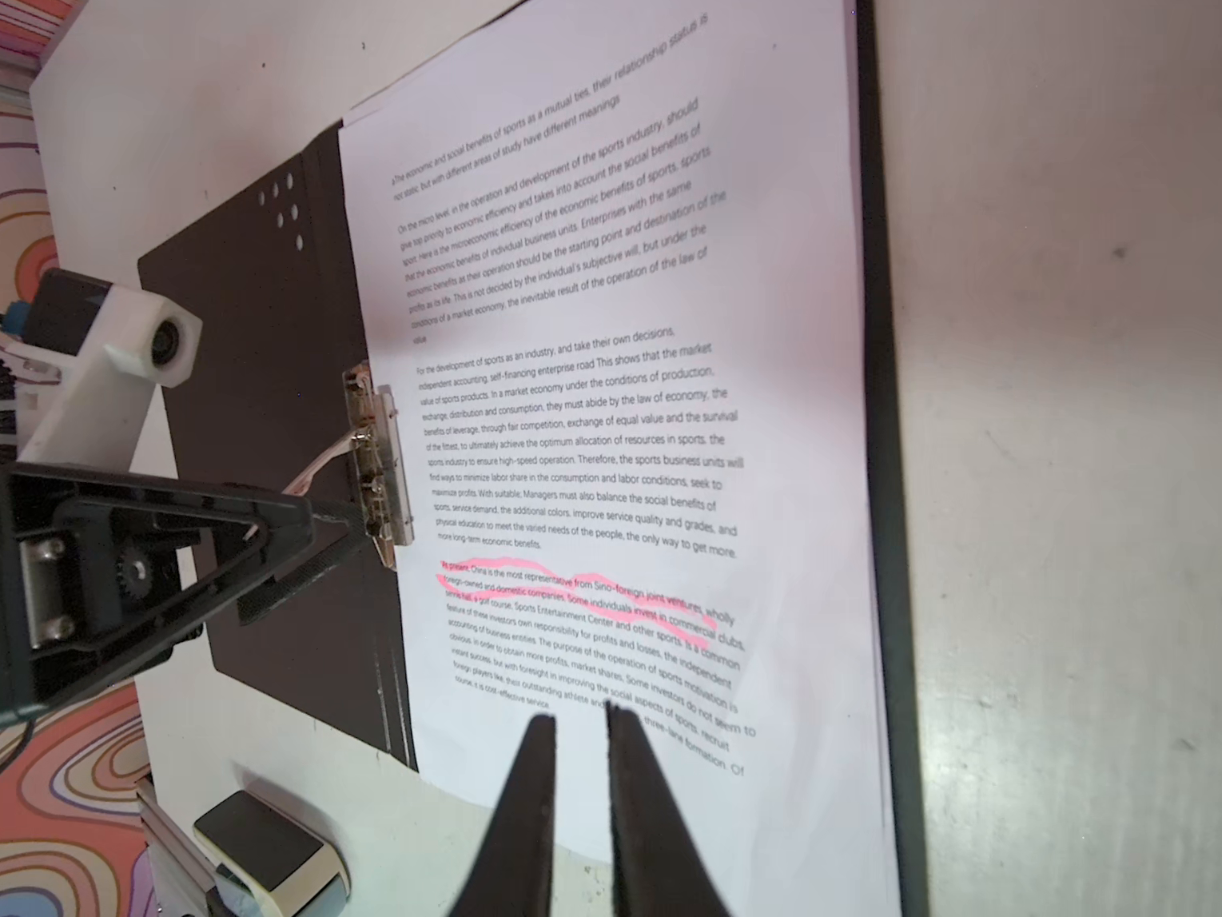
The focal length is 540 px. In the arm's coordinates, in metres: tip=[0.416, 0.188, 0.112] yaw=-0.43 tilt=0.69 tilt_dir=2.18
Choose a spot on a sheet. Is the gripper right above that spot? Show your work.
Sheet: pixel (601, 192)
Where the gripper would land: (745, 568)
Error right in the image ≈ -0.051 m
Error up in the image ≈ 0.114 m
Image right, in the arm's axes = (cos(yaw), sin(yaw)) = (cos(-0.43), sin(-0.43)) = (0.909, -0.417)
Image up, in the arm's axes = (-sin(yaw), cos(yaw)) = (0.417, 0.909)
Move = error right × image right + error up × image up = -0.051 × (0.909, -0.417) + 0.114 × (0.417, 0.909) = (0.001, 0.125) m
Goal = tip + move = (0.416, 0.188) + (0.001, 0.125) = (0.417, 0.313) m
Length of the move = √(0.001² + 0.125²) = 0.125 m
Lined up (within 0.02 m)? 0.125 ≥ 0.02, so no
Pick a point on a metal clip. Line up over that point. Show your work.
Metal clip: pixel (372, 412)
Where the gripper would land: (745, 568)
Error right in the image ≈ -0.185 m
Error up in the image ≈ 0.037 m
Image right, in the arm's axes = (cos(yaw), sin(yaw)) = (cos(-0.43), sin(-0.43)) = (0.909, -0.417)
Image up, in the arm's axes = (-sin(yaw), cos(yaw)) = (0.417, 0.909)
Move = error right × image right + error up × image up = -0.185 × (0.909, -0.417) + 0.037 × (0.417, 0.909) = (-0.153, 0.111) m
Goal = tip + move = (0.416, 0.188) + (-0.153, 0.111) = (0.263, 0.299) m
Length of the move = √((-0.153)² + 0.111²) = 0.189 m
Already lined up (within 0.02 m)? 0.189 ≥ 0.02, so no
